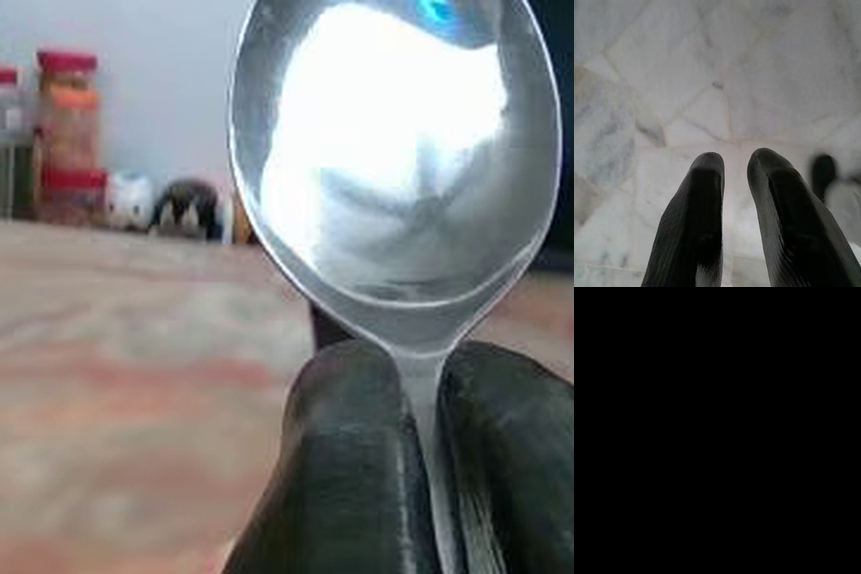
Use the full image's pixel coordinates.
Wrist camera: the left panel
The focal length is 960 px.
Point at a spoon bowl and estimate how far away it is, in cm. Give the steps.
Position in the image: (393, 132)
Edges: (233, 132), (555, 132)
Size in pixels = 555 - 233 = 322 px
True size ~ 4.1 cm
Depth = focal length * true size / size in pixels = 960 * 4.1 / 322 = 12.2 cm
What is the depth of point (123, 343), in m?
0.651
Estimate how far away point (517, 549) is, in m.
0.067
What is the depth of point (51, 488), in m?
0.443
